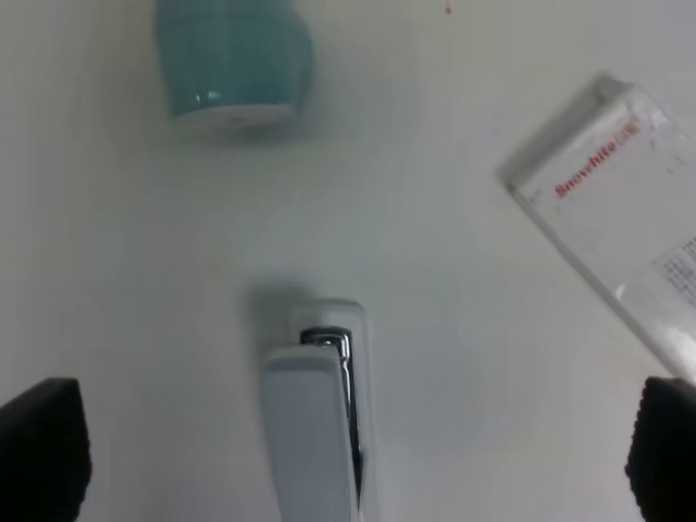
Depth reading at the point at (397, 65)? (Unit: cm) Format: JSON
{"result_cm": 36.3}

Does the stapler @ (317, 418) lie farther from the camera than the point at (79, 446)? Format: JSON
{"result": true}

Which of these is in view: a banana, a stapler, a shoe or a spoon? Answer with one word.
Stapler

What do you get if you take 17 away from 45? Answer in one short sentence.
Taking 17 away from 45 leaves 28.

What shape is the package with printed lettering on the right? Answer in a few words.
Flat and rectangular

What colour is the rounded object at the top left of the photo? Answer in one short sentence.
It is teal with a white end.

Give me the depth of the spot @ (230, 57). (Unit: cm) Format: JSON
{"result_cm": 28.7}

